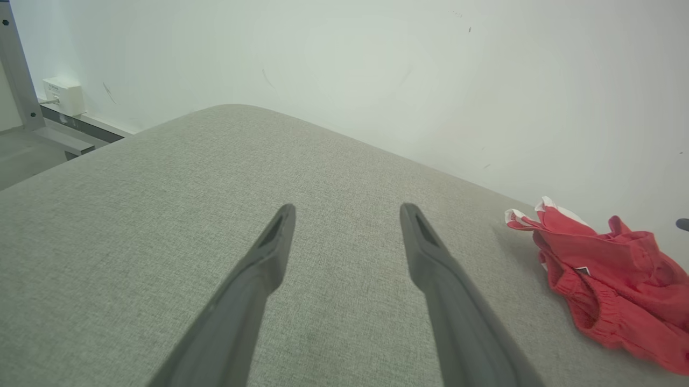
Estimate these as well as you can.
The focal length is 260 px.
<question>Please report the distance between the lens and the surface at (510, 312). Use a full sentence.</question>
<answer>Relative to the camera, the surface at (510, 312) sits at a depth of 9.5in.</answer>
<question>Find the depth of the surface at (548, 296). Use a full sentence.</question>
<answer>As far as I can tell, the surface at (548, 296) is 10.6in from the camera.</answer>
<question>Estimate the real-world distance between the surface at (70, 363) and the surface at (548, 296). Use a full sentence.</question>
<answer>The straight-line distance between the surface at (70, 363) and the surface at (548, 296) is 15.6in.</answer>
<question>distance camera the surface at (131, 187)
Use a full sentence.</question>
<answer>From the viewpoint of this photo, the surface at (131, 187) is 9.6in away.</answer>
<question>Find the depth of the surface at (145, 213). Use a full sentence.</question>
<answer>The surface at (145, 213) sits 8.8in from the camera.</answer>
